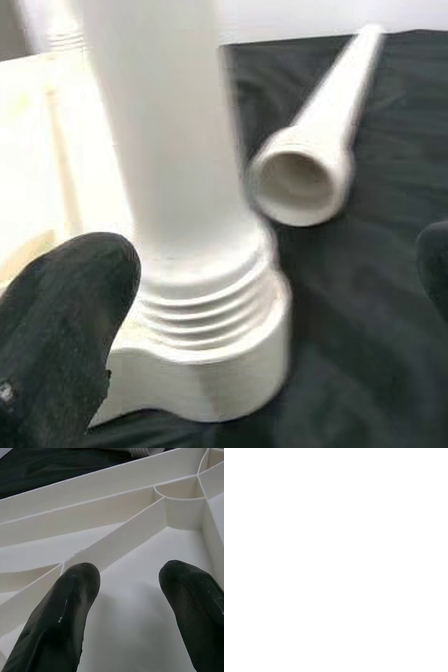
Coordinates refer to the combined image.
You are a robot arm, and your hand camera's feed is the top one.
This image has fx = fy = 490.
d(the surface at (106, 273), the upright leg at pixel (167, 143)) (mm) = 64
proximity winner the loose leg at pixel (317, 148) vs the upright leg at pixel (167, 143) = upright leg
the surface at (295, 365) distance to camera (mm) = 196
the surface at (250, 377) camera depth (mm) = 175
